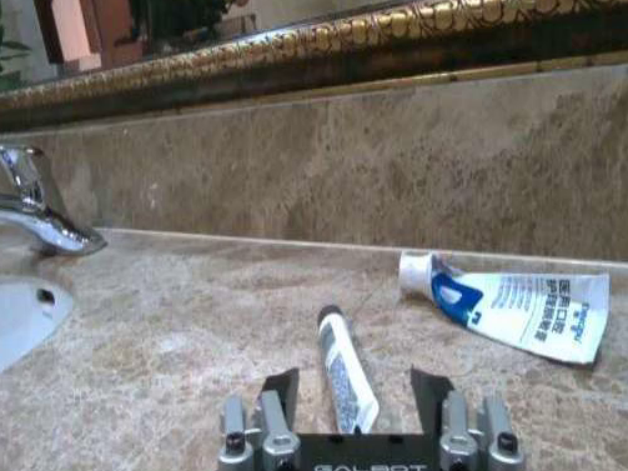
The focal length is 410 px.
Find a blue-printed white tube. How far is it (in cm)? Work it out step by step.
Pixel: (517, 307)
Edge pixels: (429, 301), (607, 321)
Size in the image = sqrt((607 - 429)**2 + (321 - 301)**2) = 179 px
Real size ~ 11.8 cm
Depth = focal length * real size / size in the image = 410 * 11.8 / 179 = 27.0 cm
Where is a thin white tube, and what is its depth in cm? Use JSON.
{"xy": [342, 367], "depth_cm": 23.7}
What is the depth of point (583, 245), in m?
0.351
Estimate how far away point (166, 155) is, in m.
0.548
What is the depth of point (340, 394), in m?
0.229
